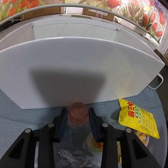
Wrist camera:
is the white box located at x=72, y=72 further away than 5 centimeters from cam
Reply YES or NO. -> YES
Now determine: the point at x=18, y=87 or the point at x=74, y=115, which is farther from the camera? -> point at x=74, y=115
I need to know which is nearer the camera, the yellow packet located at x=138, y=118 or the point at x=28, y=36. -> yellow packet located at x=138, y=118
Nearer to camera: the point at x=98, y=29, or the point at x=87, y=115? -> point at x=87, y=115
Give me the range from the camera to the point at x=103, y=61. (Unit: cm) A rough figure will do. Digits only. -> 7
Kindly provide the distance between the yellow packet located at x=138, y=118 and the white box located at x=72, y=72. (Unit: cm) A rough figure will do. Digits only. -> 14
